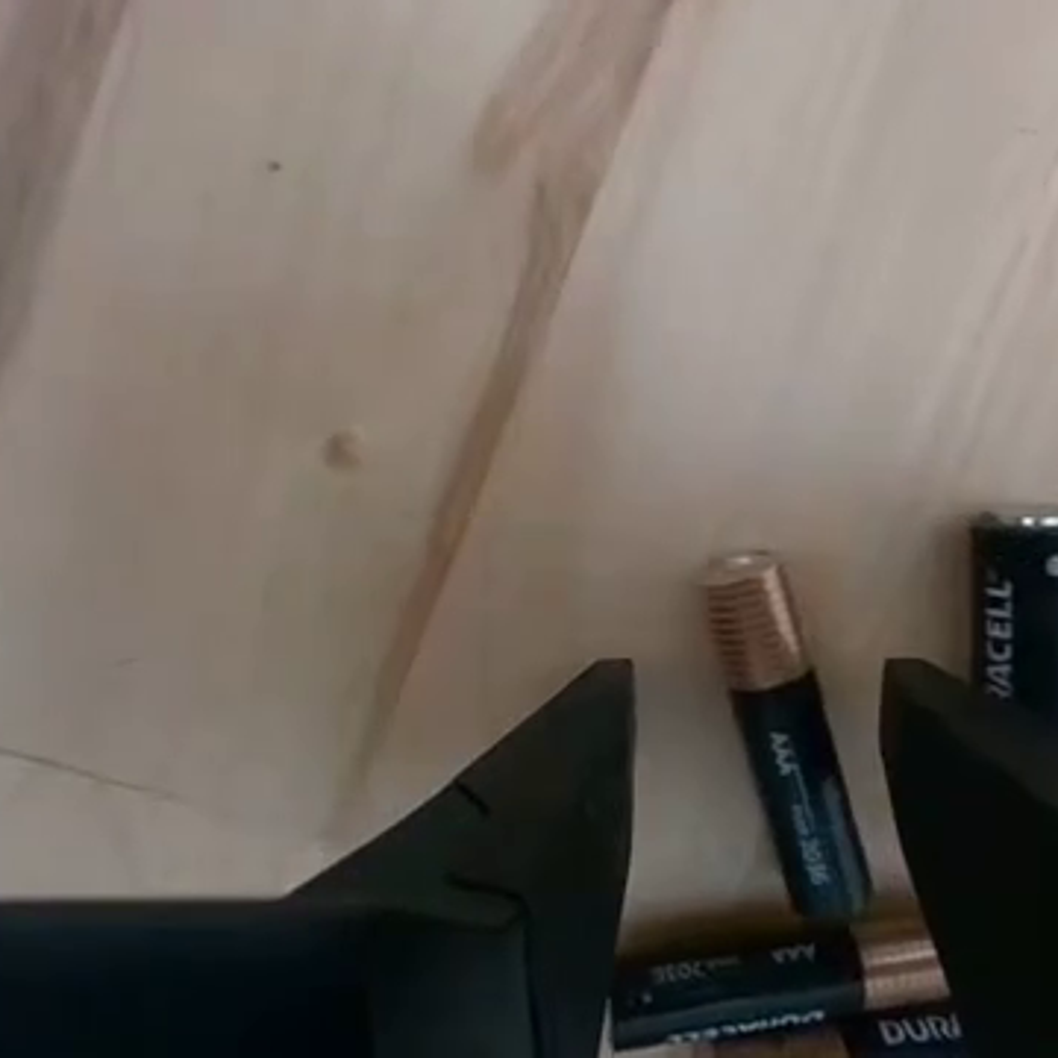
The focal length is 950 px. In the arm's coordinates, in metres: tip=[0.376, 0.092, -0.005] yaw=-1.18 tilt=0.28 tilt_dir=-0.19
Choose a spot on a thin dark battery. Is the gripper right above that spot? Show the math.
Thin dark battery: at (786, 745)
Where the gripper would land: (758, 697)
Gap right in the image ≈ 0.003 m
Gap up in the image ≈ -0.004 m
Image right, in the arm's axes = (cos(yaw), sin(yaw)) = (cos(-1.18), sin(-1.18)) = (0.381, -0.925)
Image up, in the arm's axes = (-sin(yaw), cos(yaw)) = (0.925, 0.381)
Move = gap right × image right + gap up × image up = 0.003 × (0.381, -0.925) + (-0.004) × (0.925, 0.381) = (-0.003, -0.004) m
Goal = tip + move = (0.376, 0.092) + (-0.003, -0.004) = (0.373, 0.088) m
Distance to move = √((-0.003)² + (-0.004)²) = 0.005 m
Lined up (within 0.02 m)? 0.005 < 0.02, so yes
